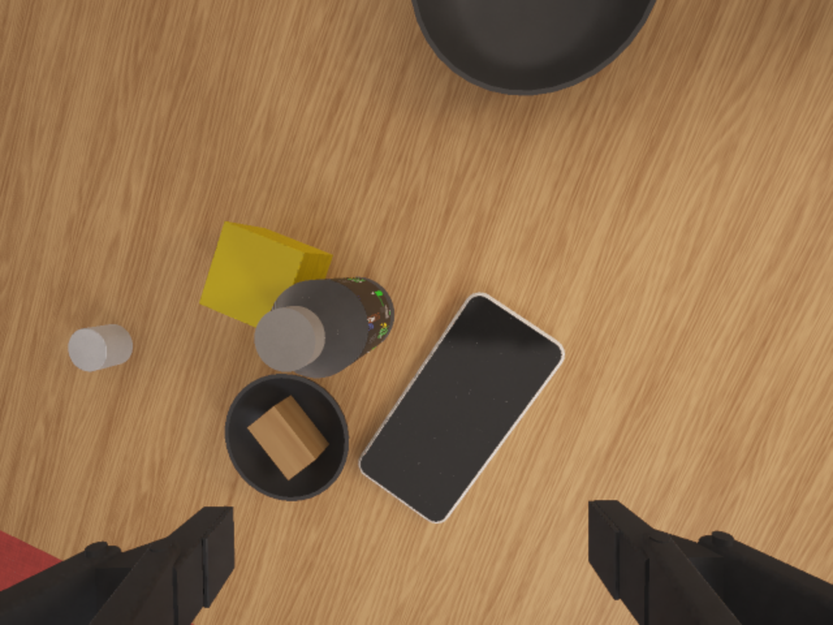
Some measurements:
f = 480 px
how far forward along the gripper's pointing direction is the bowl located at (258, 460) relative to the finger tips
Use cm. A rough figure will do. 21
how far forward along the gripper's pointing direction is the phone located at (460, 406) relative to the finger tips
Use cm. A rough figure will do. 19
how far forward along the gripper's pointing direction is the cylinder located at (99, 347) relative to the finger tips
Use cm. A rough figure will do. 21
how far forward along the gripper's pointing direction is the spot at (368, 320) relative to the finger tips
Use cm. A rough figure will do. 13
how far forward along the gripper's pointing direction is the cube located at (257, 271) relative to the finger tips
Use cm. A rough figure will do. 16
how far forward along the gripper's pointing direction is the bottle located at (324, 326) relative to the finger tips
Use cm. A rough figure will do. 10
